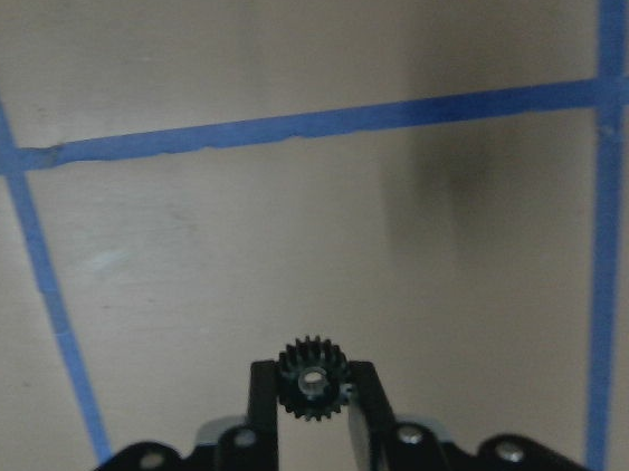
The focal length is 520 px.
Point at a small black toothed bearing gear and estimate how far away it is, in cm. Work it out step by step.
Location: (312, 366)
Edge pixels: (313, 339), (313, 417)
Size in pixels = 417 - 339 = 78 px
Actual size ≈ 2.0 cm
Distance from the camera = focal length · actual size / size in pixels = 520 · 2.0 / 78 = 13.3 cm
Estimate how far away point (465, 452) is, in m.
0.105
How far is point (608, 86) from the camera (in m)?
0.186
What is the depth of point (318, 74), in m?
0.197
